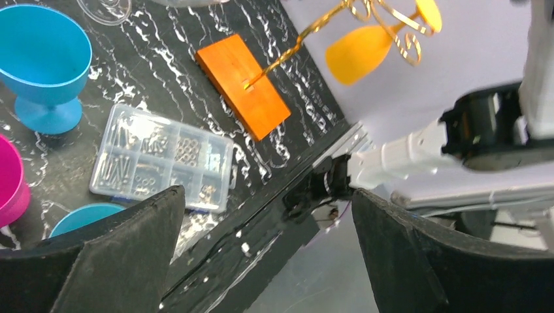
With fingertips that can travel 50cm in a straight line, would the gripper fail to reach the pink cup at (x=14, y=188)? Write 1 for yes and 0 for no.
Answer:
0
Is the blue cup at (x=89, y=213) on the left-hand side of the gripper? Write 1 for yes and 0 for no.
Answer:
1
